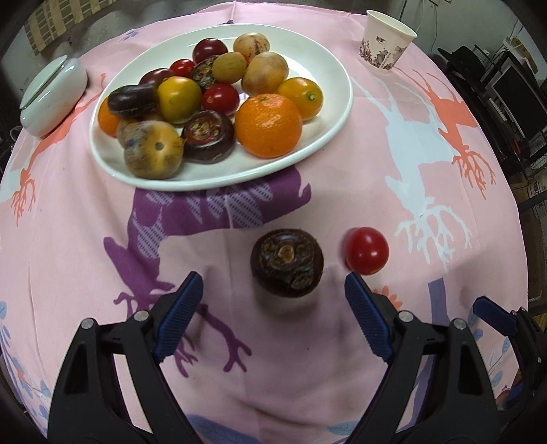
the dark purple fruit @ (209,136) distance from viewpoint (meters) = 0.132
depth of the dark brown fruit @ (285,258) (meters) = 0.117
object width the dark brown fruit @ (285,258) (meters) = 0.043
